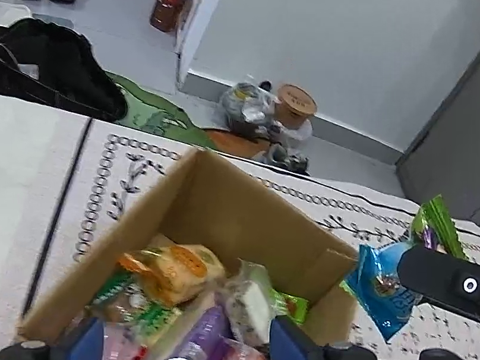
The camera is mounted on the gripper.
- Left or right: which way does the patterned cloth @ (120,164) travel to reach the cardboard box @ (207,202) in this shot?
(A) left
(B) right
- B
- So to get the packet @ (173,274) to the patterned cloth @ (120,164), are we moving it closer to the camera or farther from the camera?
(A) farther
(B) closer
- A
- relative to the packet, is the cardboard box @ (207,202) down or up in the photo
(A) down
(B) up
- B
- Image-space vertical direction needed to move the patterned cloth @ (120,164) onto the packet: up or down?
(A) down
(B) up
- A
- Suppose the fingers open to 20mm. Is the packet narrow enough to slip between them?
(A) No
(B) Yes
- A
